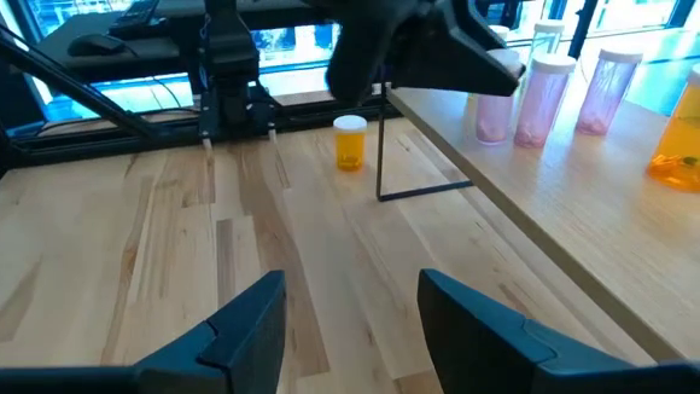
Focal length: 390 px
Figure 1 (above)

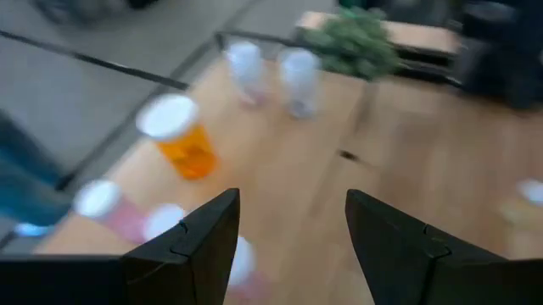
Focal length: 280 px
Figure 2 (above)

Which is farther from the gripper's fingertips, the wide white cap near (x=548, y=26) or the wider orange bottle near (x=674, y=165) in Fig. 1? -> wide white cap
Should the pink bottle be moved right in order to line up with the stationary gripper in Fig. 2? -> yes
